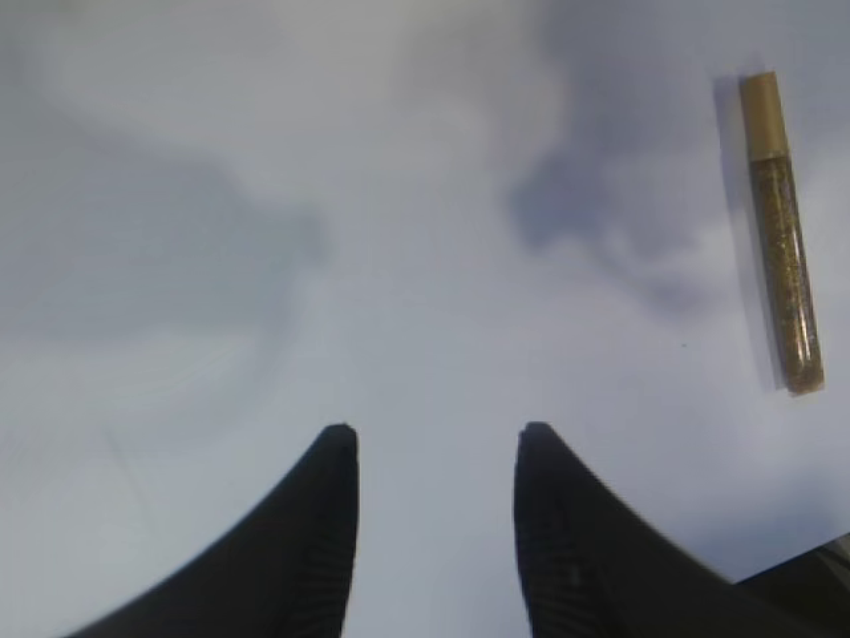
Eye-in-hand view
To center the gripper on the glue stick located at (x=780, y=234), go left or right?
The glue stick located at (x=780, y=234) lies to the gripper's right.
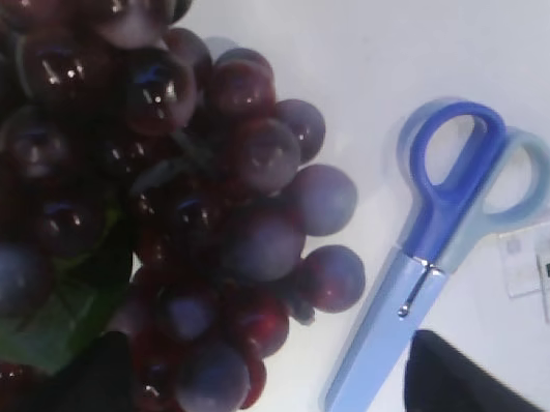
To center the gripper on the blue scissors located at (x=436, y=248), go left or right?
The blue scissors located at (x=436, y=248) lies to the gripper's right.
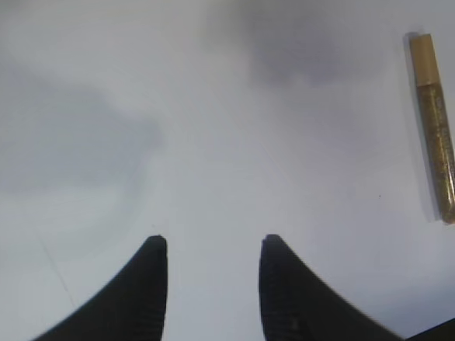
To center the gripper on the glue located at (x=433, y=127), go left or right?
The glue located at (x=433, y=127) lies to the gripper's right.
